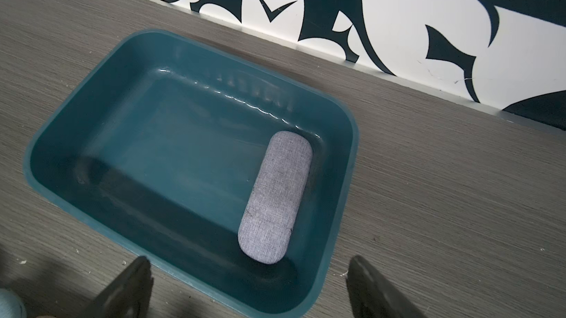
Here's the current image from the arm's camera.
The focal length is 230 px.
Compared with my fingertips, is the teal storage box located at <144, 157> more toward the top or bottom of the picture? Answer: The teal storage box located at <144, 157> is nearer the top of the picture than the fingertips.
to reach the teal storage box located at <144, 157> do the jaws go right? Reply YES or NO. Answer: NO
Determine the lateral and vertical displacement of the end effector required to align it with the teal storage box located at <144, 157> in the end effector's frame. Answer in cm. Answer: You'd move 15.8cm left and 8.8cm down.
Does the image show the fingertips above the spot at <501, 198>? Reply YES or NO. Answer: NO.
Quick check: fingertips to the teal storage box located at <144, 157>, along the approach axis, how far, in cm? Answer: 22.0cm from the fingertips.
